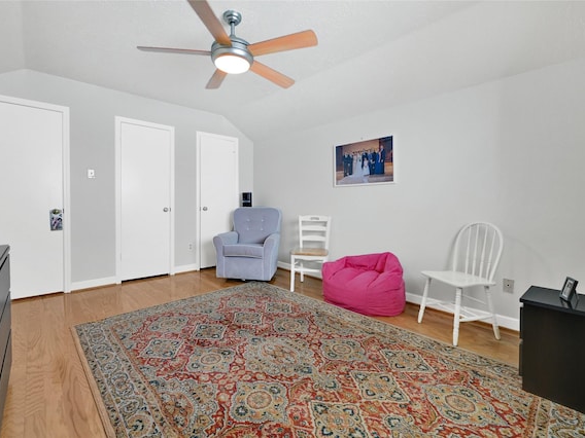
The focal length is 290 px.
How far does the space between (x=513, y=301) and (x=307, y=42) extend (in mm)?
2542

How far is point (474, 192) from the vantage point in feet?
8.64

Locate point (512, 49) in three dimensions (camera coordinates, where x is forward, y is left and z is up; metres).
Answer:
(2.23, -1.62, 1.26)

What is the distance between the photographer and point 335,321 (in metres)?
2.49

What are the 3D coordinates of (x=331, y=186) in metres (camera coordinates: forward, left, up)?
(3.80, -0.49, 0.42)

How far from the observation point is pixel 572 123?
217 cm

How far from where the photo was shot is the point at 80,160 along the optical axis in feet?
10.6

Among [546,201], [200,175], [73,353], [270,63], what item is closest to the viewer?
[73,353]

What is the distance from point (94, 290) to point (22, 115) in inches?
78.7

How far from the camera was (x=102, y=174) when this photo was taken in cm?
338

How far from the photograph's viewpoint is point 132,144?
3.59 m

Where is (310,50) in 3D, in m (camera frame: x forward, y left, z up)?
(2.65, -0.16, 1.53)

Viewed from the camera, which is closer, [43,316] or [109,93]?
[43,316]

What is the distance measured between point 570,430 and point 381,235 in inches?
82.5

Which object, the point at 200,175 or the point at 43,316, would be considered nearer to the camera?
the point at 43,316

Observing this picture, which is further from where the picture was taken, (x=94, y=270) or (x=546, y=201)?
(x=94, y=270)

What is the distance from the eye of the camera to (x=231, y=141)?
465 cm

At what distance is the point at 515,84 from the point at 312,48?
5.46 feet

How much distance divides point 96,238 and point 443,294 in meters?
3.84

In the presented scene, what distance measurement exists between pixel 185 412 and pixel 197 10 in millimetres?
2091

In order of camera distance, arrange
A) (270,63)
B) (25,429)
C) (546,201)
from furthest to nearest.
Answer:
(270,63) → (546,201) → (25,429)

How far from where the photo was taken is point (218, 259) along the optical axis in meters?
3.58

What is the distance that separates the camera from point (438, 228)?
2.87 metres
